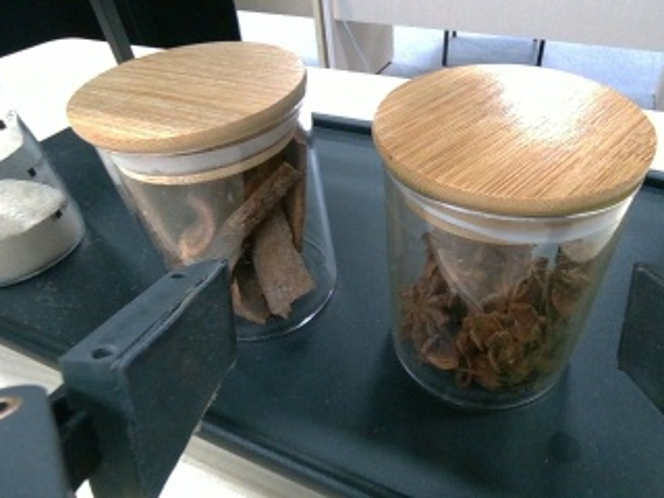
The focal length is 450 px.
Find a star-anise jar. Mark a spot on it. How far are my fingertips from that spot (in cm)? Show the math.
Where the fingertips would meet: at (419, 284), depth ≈ 11.2 cm
Star-anise jar: at (517, 146), depth ≈ 10.3 cm
Forward = object depth - fingertip depth = 10.3 - 11.2 = -0.9 cm
Right of the fingertips ≈ 2.2 cm
Down from the fingertips ≈ -3.2 cm
Total distance = √(forward² + right² + down²) = √((-0.9)² + 2.2² + (-3.2)²) = 4.0 cm
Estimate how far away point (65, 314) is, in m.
0.18
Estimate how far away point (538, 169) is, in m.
0.10
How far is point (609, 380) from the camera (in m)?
0.15
